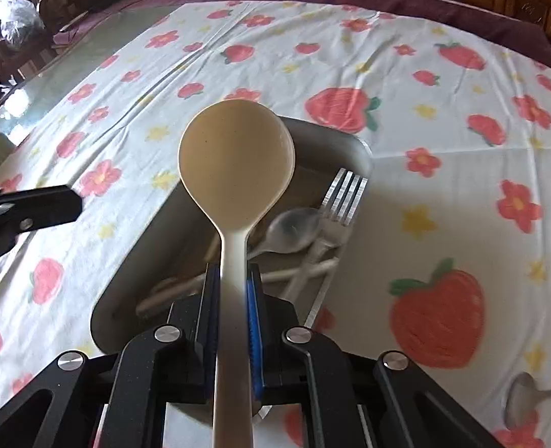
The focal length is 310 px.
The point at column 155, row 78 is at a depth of 0.393 metres.
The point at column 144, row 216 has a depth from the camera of 0.265 metres.
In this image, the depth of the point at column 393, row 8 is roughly 0.680 metres.
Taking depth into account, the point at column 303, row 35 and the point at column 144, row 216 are 0.351 metres apart.
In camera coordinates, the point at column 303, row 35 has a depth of 0.407 metres.
